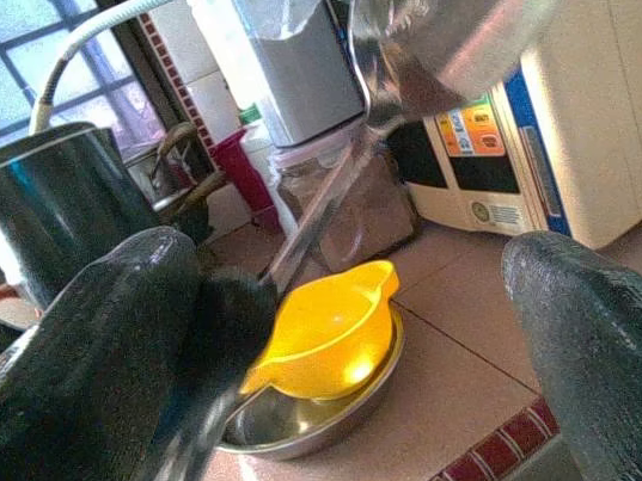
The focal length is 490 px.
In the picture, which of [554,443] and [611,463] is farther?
[554,443]

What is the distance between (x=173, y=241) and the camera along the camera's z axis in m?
0.092

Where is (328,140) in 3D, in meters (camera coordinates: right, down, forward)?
(0.007, -0.100, 0.477)

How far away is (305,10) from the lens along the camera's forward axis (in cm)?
47.6

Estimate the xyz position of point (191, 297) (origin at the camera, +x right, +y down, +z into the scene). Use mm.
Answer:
(-25, 11, 93)

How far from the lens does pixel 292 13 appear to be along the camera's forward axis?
0.472 m

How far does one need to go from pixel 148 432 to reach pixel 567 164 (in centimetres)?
30.6

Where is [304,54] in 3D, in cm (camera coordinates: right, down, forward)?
(-1.7, -18.7, 47.8)

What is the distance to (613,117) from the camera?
0.309 meters

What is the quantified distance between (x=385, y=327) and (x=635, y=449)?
0.893 feet

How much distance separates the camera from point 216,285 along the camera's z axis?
3.88 inches

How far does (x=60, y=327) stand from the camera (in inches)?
2.50

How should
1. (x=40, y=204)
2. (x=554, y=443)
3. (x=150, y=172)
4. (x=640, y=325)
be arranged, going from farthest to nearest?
(x=150, y=172) → (x=40, y=204) → (x=554, y=443) → (x=640, y=325)

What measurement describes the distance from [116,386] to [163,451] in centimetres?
2.8

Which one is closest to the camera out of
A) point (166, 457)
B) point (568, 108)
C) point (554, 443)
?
point (166, 457)

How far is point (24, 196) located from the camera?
44.9 centimetres

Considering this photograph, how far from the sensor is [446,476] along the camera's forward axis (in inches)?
9.94

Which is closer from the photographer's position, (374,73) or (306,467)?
(374,73)

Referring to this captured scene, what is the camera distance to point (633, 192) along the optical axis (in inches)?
12.77

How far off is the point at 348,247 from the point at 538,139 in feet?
0.758

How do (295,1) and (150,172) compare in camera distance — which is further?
(150,172)

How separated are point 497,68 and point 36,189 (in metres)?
0.456
